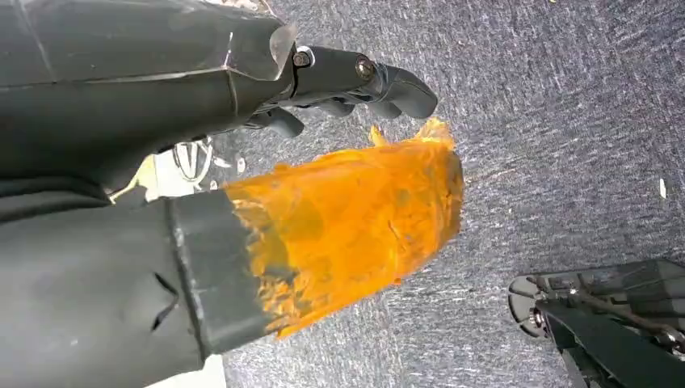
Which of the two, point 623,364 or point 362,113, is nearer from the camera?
point 623,364

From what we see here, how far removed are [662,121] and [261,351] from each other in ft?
3.188

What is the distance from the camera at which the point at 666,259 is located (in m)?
0.402

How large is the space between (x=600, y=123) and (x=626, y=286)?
8.01 inches

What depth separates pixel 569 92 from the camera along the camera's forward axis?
467 mm

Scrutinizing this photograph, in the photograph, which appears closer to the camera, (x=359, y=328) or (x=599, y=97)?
(x=599, y=97)

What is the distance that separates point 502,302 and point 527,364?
0.093 m

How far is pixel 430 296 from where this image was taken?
0.618 metres

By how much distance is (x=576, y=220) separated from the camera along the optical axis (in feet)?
1.522

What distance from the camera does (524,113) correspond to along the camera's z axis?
0.506 meters

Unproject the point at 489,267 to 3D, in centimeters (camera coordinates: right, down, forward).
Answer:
(23.0, 11.1, 54.5)

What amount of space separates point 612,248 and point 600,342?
23.4 centimetres

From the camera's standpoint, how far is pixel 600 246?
0.447 meters

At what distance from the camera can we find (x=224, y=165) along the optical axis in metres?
1.021

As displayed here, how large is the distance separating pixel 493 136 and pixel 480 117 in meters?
0.037

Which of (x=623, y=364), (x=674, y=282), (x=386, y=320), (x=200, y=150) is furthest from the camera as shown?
(x=200, y=150)

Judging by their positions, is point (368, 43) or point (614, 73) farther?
point (368, 43)

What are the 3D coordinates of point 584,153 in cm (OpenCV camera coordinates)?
(31.9, -5.6, 45.6)

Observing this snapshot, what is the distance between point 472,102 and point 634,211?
262 mm

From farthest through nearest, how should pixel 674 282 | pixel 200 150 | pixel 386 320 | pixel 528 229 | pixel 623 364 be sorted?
pixel 200 150, pixel 386 320, pixel 528 229, pixel 674 282, pixel 623 364

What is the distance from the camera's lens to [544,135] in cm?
48.8

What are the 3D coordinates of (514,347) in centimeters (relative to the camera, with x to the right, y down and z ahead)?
(26.2, 22.8, 52.5)

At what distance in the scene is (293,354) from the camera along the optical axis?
2.873ft
